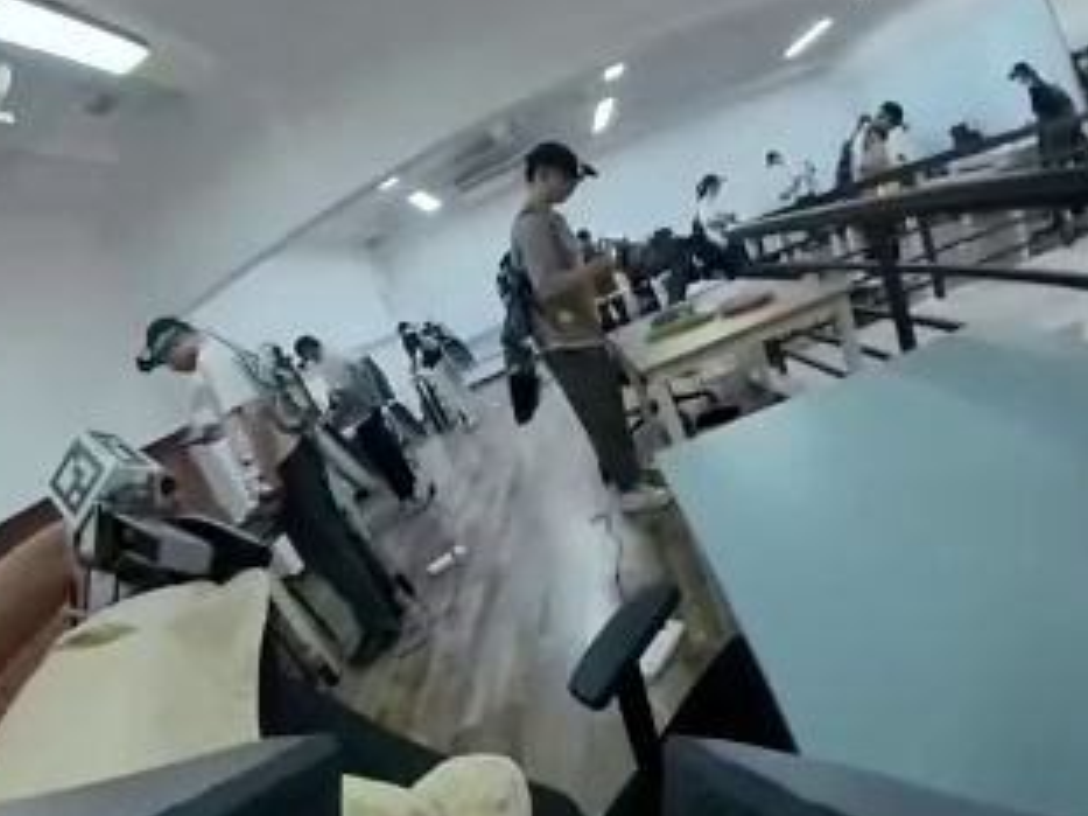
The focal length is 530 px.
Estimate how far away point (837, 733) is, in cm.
36.5
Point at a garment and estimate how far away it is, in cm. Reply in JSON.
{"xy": [585, 376], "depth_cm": 226.8}
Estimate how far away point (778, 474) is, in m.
0.773
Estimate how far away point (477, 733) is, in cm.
169.9
